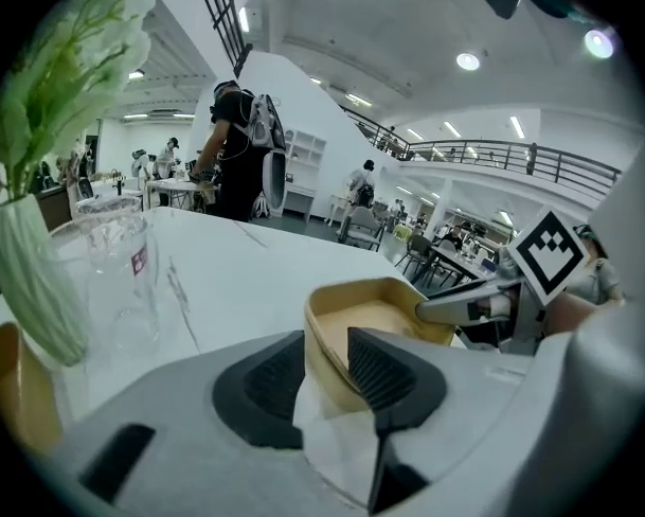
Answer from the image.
### From the camera, how far is the spot at pixel (222, 235)?
Depth: 11.9 in.

### distance the spot at pixel (361, 272) and the spot at pixel (253, 303)
About 9.2 in.

### Which one is less deep in the scene, the spot at pixel (332, 221) or the spot at pixel (361, 272)?
The spot at pixel (361, 272), it seems.

### depth from camera for the spot at pixel (237, 285)
Roughly 7.7 in.

